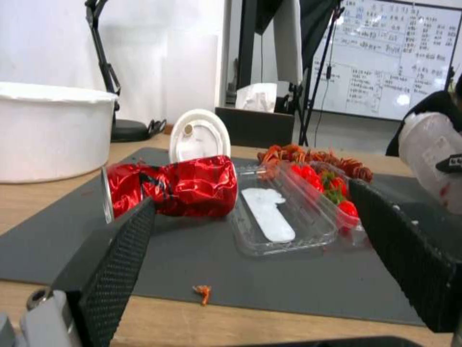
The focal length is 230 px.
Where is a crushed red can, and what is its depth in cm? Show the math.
Location: (198, 187)
Edges: (104, 195), (237, 184)
Size in pixels = sqrt((237 - 104)**2 + (195 - 184)**2) = 133 px
Physical size ~ 12.8 cm
Distance from the camera = focal length * physical size / size in pixels = 230 * 12.8 / 133 = 22.1 cm
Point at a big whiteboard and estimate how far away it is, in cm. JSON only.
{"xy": [393, 51], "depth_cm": 233.5}
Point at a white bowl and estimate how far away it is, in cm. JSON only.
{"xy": [55, 128], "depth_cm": 30.6}
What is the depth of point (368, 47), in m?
2.333
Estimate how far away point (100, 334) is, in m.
0.068
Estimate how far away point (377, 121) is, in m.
2.640
